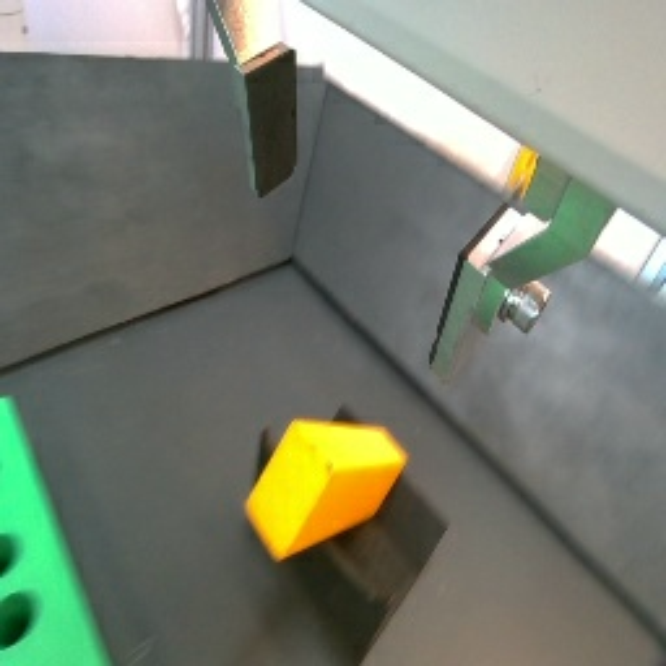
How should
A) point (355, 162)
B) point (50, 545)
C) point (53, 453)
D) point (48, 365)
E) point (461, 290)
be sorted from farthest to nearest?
point (355, 162)
point (48, 365)
point (53, 453)
point (50, 545)
point (461, 290)

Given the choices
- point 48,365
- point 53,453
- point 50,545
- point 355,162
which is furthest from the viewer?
point 355,162

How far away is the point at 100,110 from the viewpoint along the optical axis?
1.358 feet

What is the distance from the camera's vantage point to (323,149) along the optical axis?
1.950ft

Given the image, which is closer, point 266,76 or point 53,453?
point 266,76

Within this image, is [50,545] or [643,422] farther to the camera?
[643,422]

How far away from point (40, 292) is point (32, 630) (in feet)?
0.806

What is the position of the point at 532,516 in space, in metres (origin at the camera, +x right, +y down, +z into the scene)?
(0.205, 0.134, 0.400)

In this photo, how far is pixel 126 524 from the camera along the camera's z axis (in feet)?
0.999

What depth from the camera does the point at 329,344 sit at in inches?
19.24

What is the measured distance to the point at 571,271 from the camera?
0.443 m

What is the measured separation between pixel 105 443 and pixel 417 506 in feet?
0.867

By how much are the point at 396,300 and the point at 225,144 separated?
0.258m

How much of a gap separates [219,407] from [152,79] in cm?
28.7

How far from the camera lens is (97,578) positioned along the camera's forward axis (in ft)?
0.910

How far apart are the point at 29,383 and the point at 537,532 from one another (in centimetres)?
48.1

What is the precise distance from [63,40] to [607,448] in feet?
3.432

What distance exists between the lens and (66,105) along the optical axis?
0.395 m

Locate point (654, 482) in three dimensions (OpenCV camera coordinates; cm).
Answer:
(30.6, 10.2, 37.5)

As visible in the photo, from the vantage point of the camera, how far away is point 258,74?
0.116m

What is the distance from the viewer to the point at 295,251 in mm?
571

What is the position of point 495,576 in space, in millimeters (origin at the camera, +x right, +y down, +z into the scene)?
(148, 156, 350)

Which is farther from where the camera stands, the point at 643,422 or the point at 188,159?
the point at 188,159
